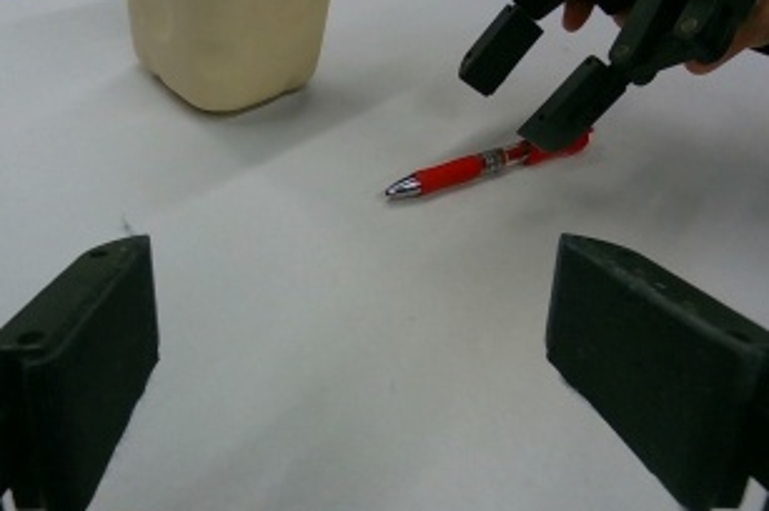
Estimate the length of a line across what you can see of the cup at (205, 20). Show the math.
Actual size ≈ 9.9 cm
Edges: (131, 20), (326, 20)
Apparent size = 326 - 131 = 195 px
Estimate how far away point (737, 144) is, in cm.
34.3
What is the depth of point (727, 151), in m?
0.33
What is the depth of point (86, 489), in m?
0.07
